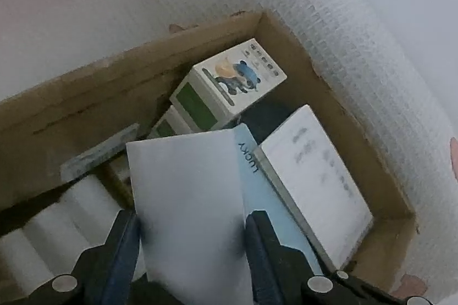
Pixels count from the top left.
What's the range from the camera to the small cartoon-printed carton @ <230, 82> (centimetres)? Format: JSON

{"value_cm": 24.3}

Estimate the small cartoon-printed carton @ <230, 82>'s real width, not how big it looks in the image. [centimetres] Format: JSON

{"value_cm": 4.6}

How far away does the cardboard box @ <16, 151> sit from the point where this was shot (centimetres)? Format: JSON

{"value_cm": 17.0}

